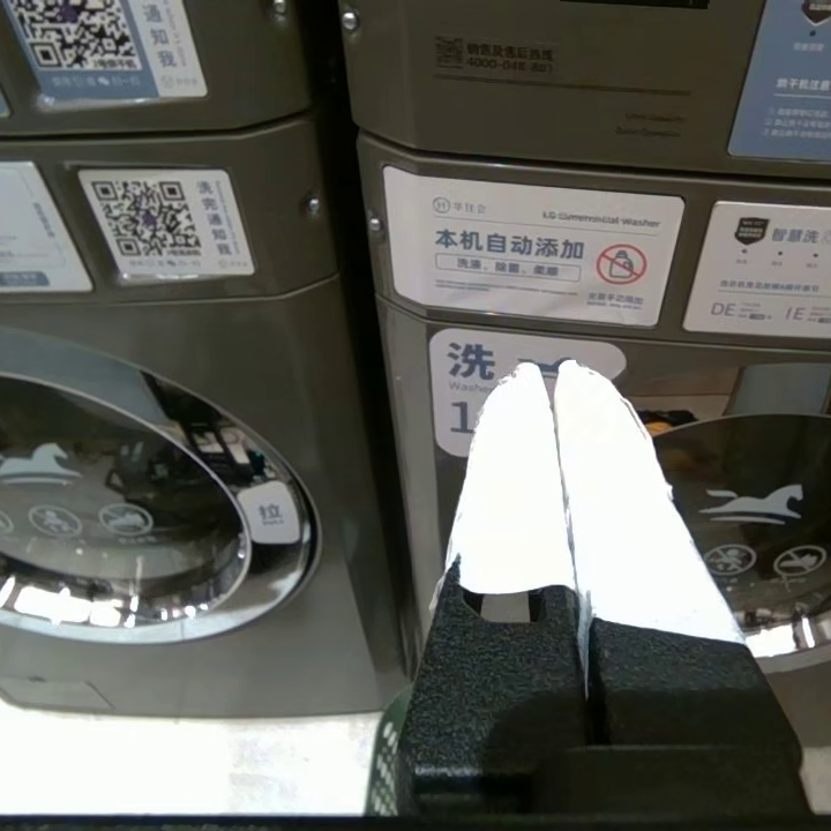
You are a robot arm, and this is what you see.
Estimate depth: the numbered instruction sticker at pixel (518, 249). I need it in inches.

Roughly 19.8 in from the viewpoint.

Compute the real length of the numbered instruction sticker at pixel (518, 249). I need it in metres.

I'd say 0.188 m.

